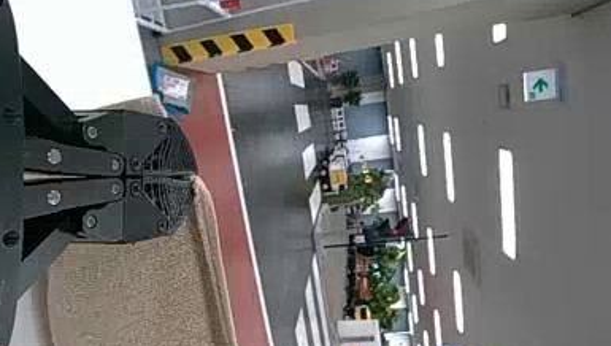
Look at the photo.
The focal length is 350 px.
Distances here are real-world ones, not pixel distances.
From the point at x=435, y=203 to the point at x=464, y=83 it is 3.54 m.
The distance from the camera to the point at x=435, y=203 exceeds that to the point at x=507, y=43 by 4.33 m.
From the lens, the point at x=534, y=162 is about 3.18 m away.
